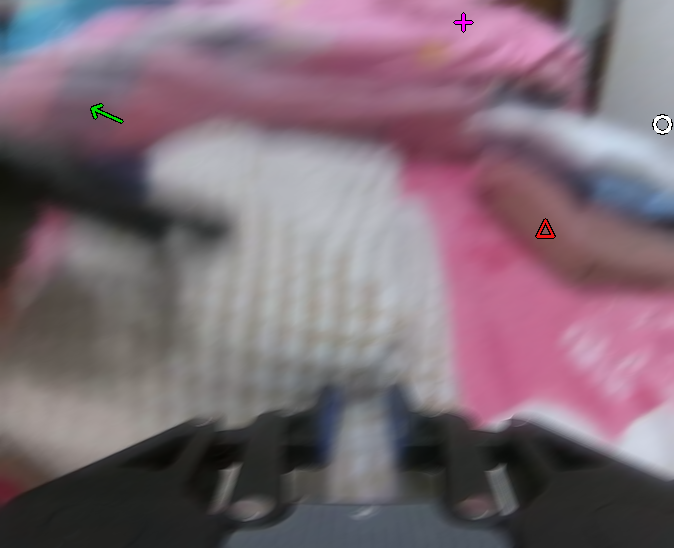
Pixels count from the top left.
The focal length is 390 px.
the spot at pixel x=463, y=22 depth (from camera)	56.6 centimeters.
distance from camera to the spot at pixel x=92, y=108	43.0 centimeters.
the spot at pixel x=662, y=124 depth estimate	100.1 centimeters.
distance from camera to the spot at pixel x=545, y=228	36.7 centimeters.
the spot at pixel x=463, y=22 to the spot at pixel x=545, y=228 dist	44.5 centimeters.
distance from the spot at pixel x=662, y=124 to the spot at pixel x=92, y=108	164.9 centimeters.
